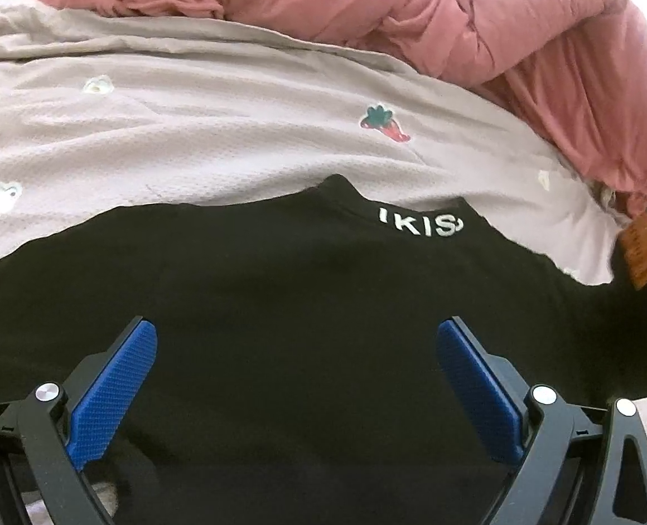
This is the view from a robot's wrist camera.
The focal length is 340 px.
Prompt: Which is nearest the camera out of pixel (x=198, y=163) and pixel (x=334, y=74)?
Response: pixel (x=198, y=163)

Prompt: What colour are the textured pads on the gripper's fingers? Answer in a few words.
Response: Bright blue

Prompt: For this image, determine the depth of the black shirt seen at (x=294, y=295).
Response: 19.5 centimeters

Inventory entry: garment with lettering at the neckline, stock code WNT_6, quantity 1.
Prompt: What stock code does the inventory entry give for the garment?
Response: The stock code for the garment is WNT_6.

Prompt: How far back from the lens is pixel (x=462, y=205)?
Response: 31.0 centimeters

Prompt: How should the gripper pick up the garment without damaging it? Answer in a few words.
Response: Pinch a fold of fabric gently

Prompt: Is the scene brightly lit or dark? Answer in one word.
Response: Bright

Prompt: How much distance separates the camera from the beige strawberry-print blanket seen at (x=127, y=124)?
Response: 23.5 centimeters

